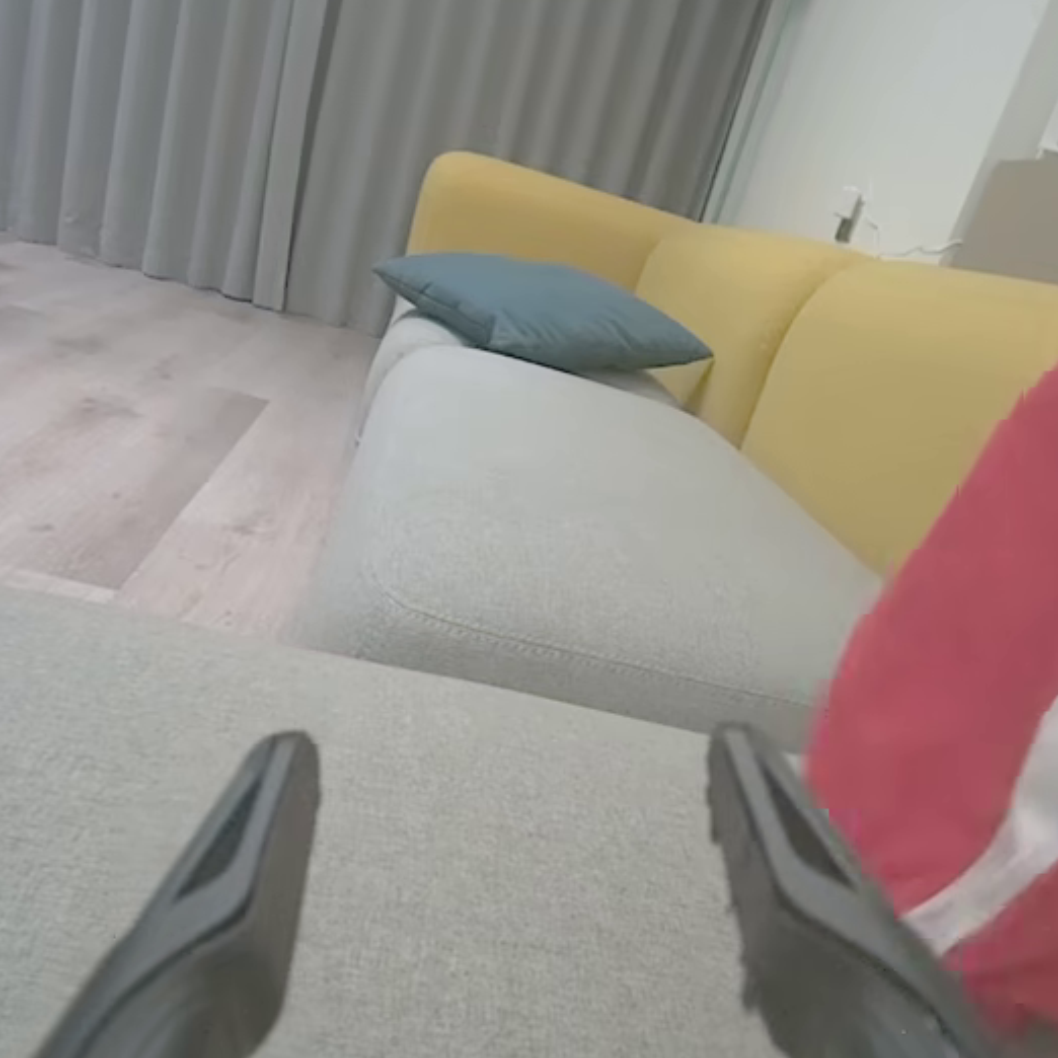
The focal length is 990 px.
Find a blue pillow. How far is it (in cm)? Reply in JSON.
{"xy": [527, 309], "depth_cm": 168.7}
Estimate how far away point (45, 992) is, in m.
0.26
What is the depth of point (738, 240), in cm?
208.5
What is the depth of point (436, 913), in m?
0.32
